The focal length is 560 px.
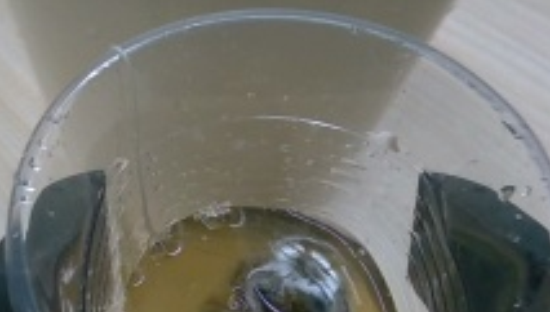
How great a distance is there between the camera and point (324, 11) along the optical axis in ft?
0.363

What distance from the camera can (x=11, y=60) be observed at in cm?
26.0

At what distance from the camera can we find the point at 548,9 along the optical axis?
336 millimetres

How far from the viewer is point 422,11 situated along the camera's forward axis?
0.476ft

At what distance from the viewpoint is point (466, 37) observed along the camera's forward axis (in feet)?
1.025

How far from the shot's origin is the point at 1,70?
0.254m

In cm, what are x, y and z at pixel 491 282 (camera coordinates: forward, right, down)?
(9.2, 3.4, 2.0)

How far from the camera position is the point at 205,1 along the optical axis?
98 millimetres

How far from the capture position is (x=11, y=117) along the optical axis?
0.786 feet

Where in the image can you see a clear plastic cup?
(298,251)

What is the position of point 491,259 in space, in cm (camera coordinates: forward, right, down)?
(9.3, 3.4, 1.7)

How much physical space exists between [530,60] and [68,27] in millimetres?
254
